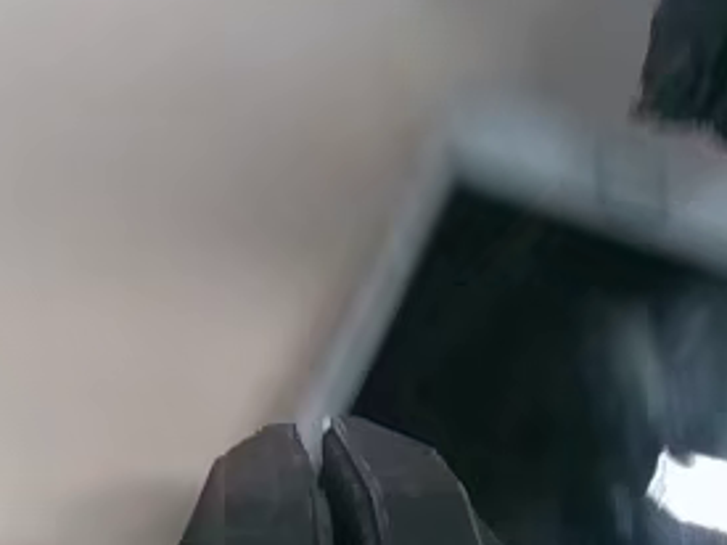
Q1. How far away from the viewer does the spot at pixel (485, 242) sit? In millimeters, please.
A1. 165 mm

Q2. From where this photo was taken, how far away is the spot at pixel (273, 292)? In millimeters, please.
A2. 156 mm

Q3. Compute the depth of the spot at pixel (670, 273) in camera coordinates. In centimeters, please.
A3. 16.5 cm

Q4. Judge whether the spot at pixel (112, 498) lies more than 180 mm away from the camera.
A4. No

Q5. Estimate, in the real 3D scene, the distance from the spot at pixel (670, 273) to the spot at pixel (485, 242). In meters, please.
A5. 0.028 m

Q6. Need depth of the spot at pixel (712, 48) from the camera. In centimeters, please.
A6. 14.7 cm

